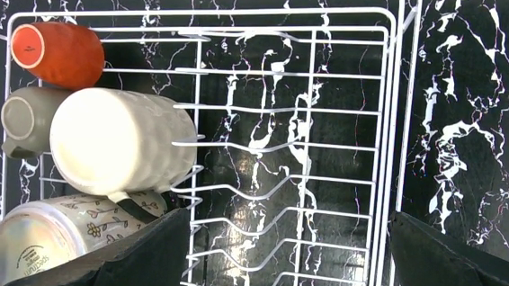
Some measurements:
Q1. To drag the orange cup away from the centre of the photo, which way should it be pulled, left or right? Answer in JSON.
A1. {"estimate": "left"}

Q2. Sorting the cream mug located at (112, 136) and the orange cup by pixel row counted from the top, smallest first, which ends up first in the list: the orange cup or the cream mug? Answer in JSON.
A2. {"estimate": "the orange cup"}

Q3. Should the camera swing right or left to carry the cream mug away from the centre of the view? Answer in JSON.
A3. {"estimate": "right"}

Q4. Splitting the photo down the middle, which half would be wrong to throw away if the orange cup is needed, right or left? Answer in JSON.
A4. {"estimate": "left"}

